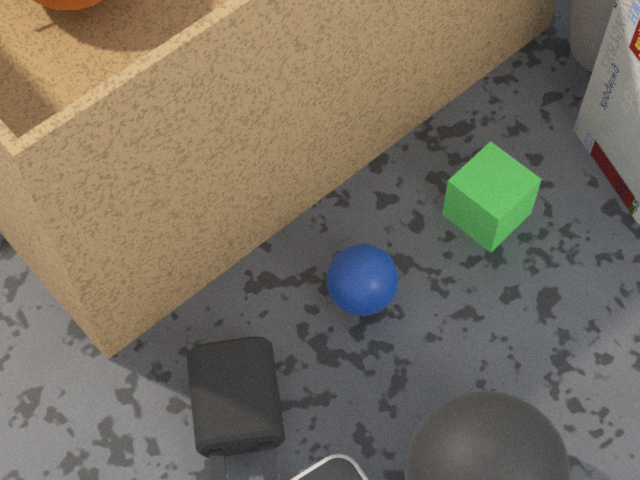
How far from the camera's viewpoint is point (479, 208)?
511mm

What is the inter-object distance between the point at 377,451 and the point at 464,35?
0.675ft

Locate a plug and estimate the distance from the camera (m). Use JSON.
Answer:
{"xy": [235, 402], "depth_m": 0.472}

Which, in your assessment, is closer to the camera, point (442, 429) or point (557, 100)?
point (442, 429)

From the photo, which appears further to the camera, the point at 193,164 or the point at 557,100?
the point at 557,100

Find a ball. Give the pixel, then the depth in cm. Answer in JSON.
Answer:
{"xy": [362, 279], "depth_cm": 49.0}

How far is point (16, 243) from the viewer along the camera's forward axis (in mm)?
513

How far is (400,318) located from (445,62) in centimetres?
13.0

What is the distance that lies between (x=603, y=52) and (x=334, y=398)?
8.01 inches

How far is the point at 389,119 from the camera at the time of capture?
540 mm

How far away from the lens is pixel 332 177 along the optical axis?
0.541m

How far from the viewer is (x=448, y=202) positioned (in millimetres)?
530

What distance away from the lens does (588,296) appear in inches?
20.47

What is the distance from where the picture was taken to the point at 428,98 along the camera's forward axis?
556 mm

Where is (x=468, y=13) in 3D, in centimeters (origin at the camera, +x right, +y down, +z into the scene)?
(7.1, -10.8, 52.0)

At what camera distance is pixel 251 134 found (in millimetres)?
457

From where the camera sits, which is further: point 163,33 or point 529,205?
point 163,33

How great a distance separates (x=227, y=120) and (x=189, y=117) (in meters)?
0.024

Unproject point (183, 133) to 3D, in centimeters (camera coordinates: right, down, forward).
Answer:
(-5.3, -4.1, 42.0)
